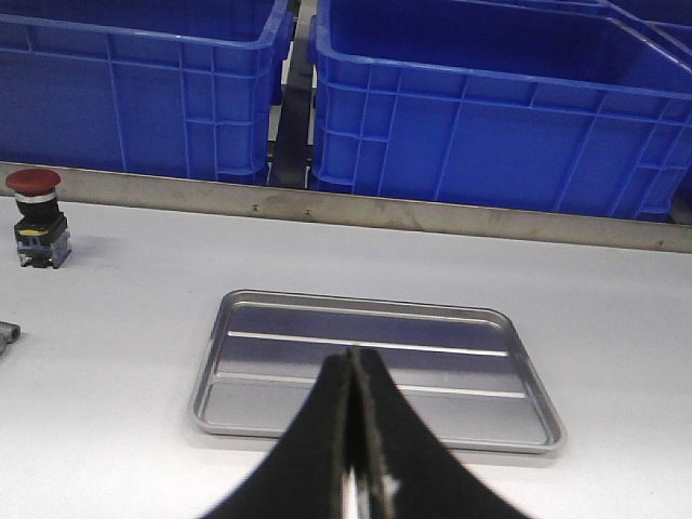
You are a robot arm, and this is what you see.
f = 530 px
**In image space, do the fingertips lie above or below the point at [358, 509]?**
Above

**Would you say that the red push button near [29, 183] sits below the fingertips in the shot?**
No

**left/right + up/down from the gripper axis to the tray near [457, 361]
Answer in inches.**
Right 3.2 in / down 5.9 in

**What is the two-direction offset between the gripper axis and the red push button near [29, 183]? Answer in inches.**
Left 9.9 in / down 1.2 in

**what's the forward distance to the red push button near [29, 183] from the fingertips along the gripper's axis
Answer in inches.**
12.3 in

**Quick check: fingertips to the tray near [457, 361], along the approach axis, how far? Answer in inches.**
9.7 in

